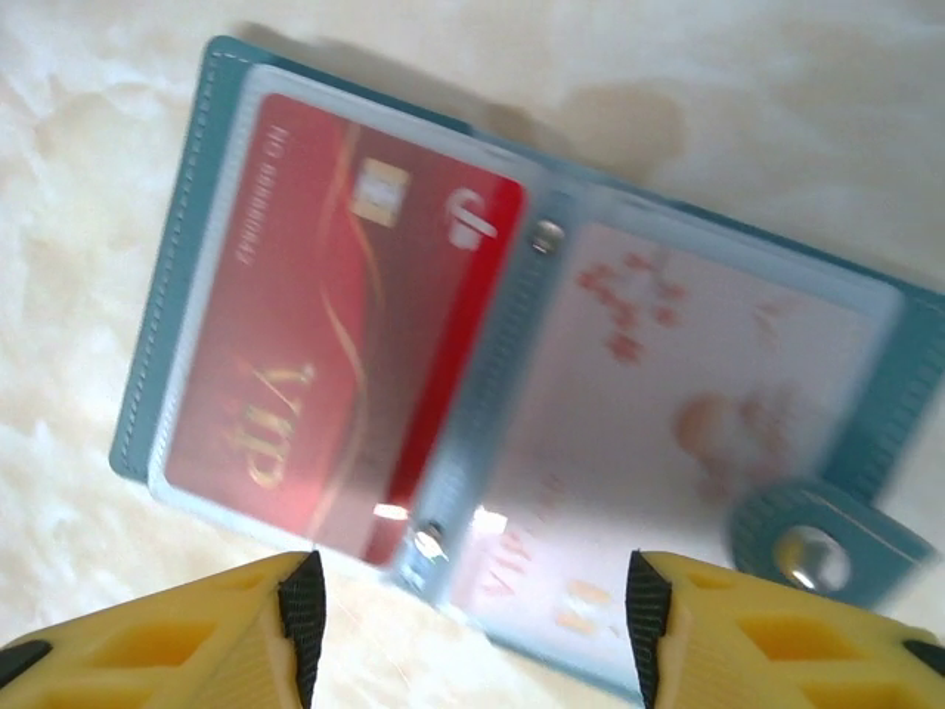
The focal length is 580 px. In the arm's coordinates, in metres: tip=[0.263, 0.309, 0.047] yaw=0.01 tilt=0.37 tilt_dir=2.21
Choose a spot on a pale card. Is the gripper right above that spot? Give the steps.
Pale card: at (694, 429)
Going straight down, the gripper lands at: (505, 510)
Gap right in the picture ≈ 0.036 m
Gap up in the picture ≈ 0.019 m
Picture right, in the arm's axes = (cos(yaw), sin(yaw)) = (cos(0.01), sin(0.01)) = (1.000, 0.010)
Picture up, in the arm's axes = (-sin(yaw), cos(yaw)) = (-0.010, 1.000)
Move = gap right × picture right + gap up × picture up = 0.036 × (1.000, 0.010) + 0.019 × (-0.010, 1.000) = (0.036, 0.019) m
Target = tip + move = (0.263, 0.309) + (0.036, 0.019) = (0.299, 0.328) m
Length of the move = √(0.036² + 0.019²) = 0.041 m
Lined up (within 0.02 m)? 0.041 ≥ 0.02, so no
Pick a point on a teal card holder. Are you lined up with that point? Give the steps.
Teal card holder: at (510, 370)
Going straight down, the gripper lands at: (505, 510)
Gap right in the picture ≈ 0.000 m
Gap up in the picture ≈ 0.030 m
Picture right, in the arm's axes = (cos(yaw), sin(yaw)) = (cos(0.01), sin(0.01)) = (1.000, 0.010)
Picture up, in the arm's axes = (-sin(yaw), cos(yaw)) = (-0.010, 1.000)
Move = gap right × picture right + gap up × picture up = 0.000 × (1.000, 0.010) + 0.030 × (-0.010, 1.000) = (0.000, 0.030) m
Target = tip + move = (0.263, 0.309) + (0.000, 0.030) = (0.263, 0.339) m
Length of the move = √(0.000² + 0.030²) = 0.030 m
Lined up (within 0.02 m)? 0.030 ≥ 0.02, so no
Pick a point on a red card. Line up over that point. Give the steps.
Red card: at (325, 310)
Going straight down, the gripper lands at: (505, 510)
Gap right in the picture ≈ -0.036 m
Gap up in the picture ≈ 0.041 m
Picture right, in the arm's axes = (cos(yaw), sin(yaw)) = (cos(0.01), sin(0.01)) = (1.000, 0.010)
Picture up, in the arm's axes = (-sin(yaw), cos(yaw)) = (-0.010, 1.000)
Move = gap right × picture right + gap up × picture up = -0.036 × (1.000, 0.010) + 0.041 × (-0.010, 1.000) = (-0.036, 0.041) m
Target = tip + move = (0.263, 0.309) + (-0.036, 0.041) = (0.227, 0.350) m
Length of the move = √((-0.036)² + 0.041²) = 0.055 m
Lined up before the move (within 0.02 m)? 0.055 ≥ 0.02, so no
